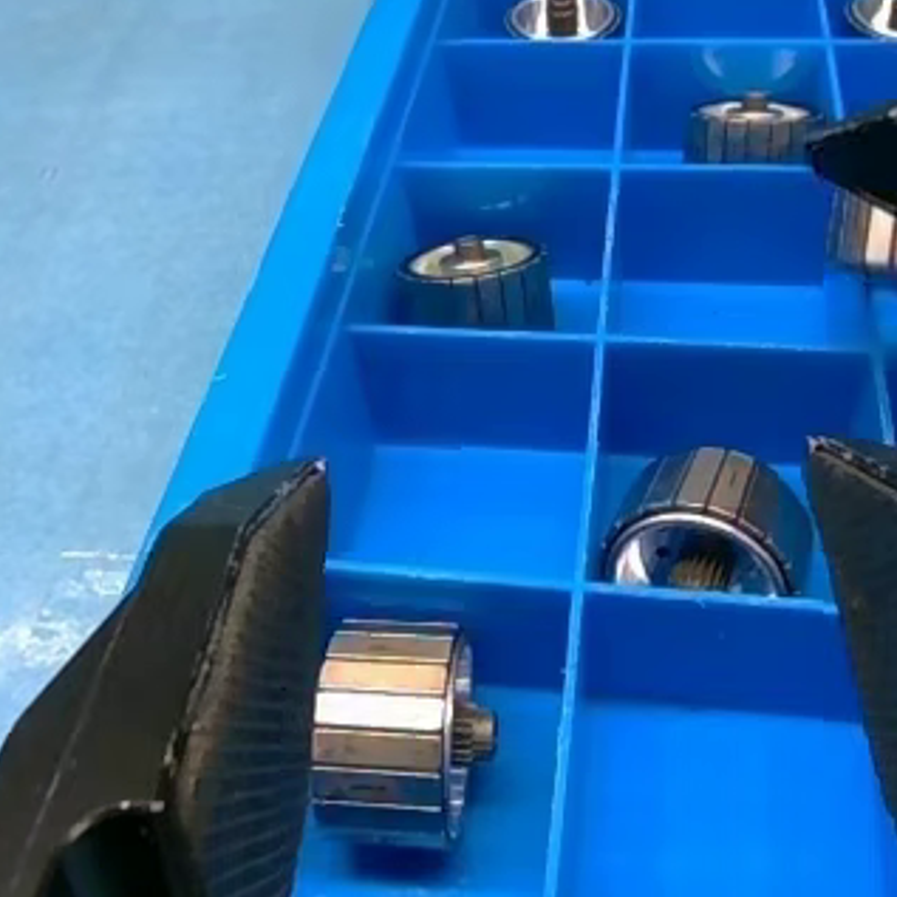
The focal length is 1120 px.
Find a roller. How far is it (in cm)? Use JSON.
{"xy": [391, 728], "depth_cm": 15.5}
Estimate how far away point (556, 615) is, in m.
0.17
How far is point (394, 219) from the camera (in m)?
0.24
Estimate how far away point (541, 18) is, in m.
0.30
